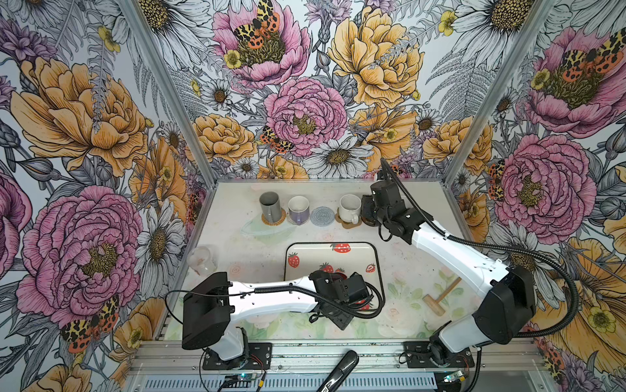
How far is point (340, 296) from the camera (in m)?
0.58
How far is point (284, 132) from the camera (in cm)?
108.0
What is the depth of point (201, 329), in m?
0.41
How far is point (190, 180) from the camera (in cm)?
109.8
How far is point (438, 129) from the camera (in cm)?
107.9
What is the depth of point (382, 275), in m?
0.92
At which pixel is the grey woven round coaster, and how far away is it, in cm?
(322, 216), 110.2 cm
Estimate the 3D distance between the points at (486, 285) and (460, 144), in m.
0.87
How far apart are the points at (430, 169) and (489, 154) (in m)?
0.29
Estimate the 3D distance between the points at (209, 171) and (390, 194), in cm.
94.3
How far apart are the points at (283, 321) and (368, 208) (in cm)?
46.8
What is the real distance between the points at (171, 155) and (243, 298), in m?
0.76
